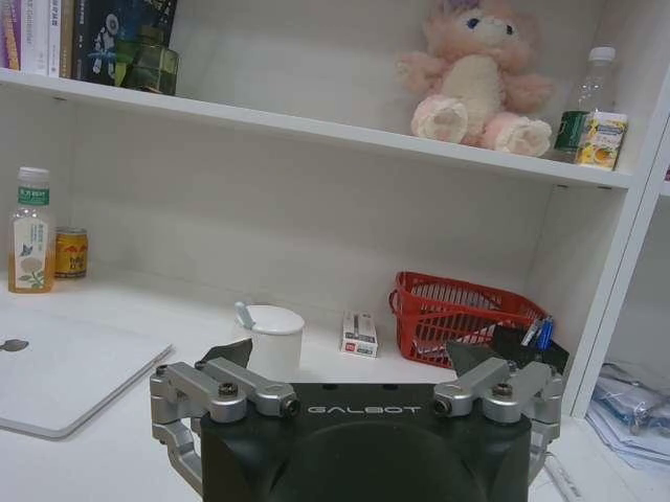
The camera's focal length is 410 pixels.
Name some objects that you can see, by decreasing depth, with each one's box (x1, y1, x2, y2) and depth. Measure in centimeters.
gold drink can: [55, 227, 88, 278]; 74.6 cm
green glass bottle: [115, 26, 179, 95]; 68.4 cm
small white box: [340, 311, 378, 358]; 68.2 cm
clear plastic bottle: [8, 167, 55, 294]; 66.0 cm
book: [20, 0, 49, 75]; 64.9 cm
red plastic basket: [389, 272, 546, 368]; 64.8 cm
book: [72, 0, 177, 86]; 63.7 cm
book: [47, 0, 62, 77]; 63.4 cm
book: [60, 0, 75, 78]; 63.1 cm
pink plush toy: [398, 0, 553, 157]; 62.8 cm
clear plastic bottle: [553, 47, 617, 162]; 59.5 cm
yellow drink carton: [576, 112, 628, 170]; 55.7 cm
white mug: [233, 302, 305, 382]; 46.9 cm
silver laptop: [0, 304, 171, 438]; 46.0 cm

